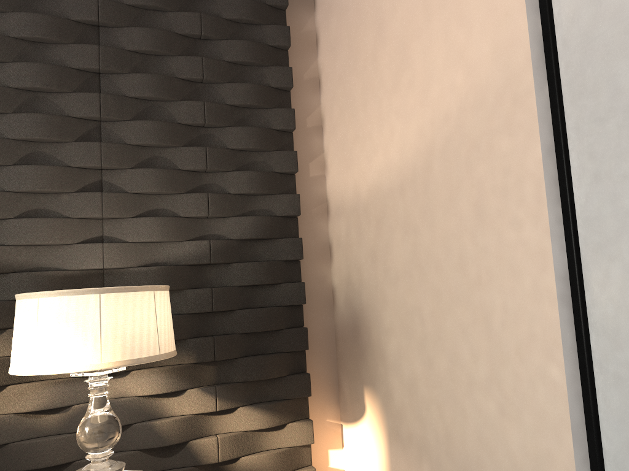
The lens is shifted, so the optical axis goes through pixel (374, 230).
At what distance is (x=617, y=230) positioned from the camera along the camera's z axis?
43.9 inches

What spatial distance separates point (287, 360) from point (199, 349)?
1.24 ft

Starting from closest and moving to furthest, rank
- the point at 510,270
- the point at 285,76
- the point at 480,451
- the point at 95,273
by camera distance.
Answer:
the point at 510,270, the point at 480,451, the point at 95,273, the point at 285,76

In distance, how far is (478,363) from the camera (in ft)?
4.86

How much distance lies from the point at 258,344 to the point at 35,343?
952 mm

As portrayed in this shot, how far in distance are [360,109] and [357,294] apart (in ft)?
2.51

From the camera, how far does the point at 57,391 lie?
6.42ft

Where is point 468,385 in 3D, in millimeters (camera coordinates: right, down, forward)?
(267, 440, 1529)

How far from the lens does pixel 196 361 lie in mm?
2177

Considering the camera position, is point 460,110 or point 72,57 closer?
point 460,110

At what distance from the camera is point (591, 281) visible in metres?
1.18

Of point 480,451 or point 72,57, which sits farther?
point 72,57

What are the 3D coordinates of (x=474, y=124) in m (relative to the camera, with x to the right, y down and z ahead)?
(0.27, -0.29, 1.47)

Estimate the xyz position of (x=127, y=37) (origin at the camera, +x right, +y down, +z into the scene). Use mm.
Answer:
(-1016, -798, 2229)

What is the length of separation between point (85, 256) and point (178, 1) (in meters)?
1.16

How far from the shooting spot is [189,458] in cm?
213

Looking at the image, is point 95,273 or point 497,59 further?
point 95,273

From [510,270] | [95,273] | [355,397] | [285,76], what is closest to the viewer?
[510,270]

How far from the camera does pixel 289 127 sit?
8.08ft

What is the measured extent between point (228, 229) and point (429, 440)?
1195 mm

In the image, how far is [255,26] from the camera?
97.9 inches

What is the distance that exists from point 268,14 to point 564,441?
85.6 inches

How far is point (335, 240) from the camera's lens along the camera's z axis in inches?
98.2
